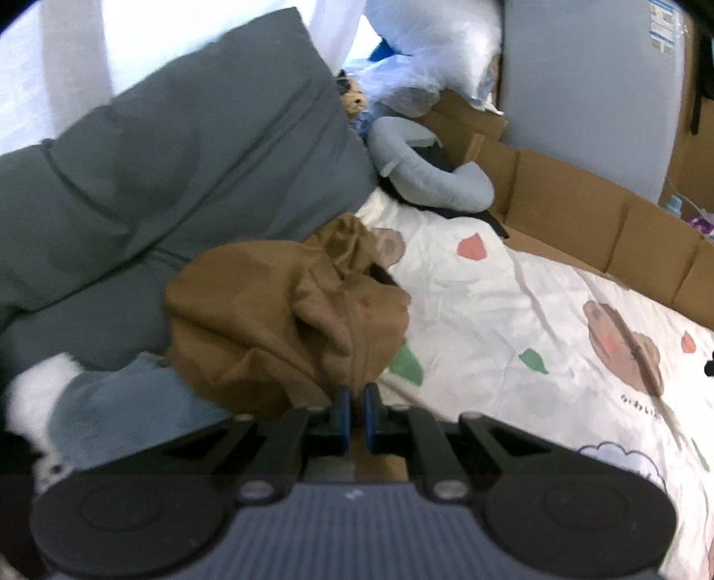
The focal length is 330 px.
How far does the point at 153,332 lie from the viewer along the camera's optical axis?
13.38 inches

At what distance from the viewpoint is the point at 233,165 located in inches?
15.47

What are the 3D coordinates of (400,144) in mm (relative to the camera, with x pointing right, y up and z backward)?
(81, 318, -582)

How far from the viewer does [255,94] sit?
0.388m

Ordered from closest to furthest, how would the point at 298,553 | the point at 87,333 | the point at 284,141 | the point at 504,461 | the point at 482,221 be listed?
the point at 298,553 → the point at 504,461 → the point at 87,333 → the point at 284,141 → the point at 482,221

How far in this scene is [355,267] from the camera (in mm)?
494

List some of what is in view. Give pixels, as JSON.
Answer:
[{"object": "crumpled brown cotton garment", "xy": [286, 321]}]

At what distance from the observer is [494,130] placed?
637mm

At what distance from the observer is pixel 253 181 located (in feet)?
1.400

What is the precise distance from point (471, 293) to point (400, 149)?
0.310 meters

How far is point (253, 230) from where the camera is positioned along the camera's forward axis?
0.454 m

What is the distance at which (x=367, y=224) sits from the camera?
588 mm

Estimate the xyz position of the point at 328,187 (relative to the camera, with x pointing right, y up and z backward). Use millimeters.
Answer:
(-54, 201, -526)

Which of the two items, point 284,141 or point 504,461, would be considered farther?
point 284,141

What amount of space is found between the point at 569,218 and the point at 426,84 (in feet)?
1.501

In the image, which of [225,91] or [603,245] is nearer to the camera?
[225,91]

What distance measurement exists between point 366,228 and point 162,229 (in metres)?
0.335

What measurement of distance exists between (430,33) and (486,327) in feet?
2.131
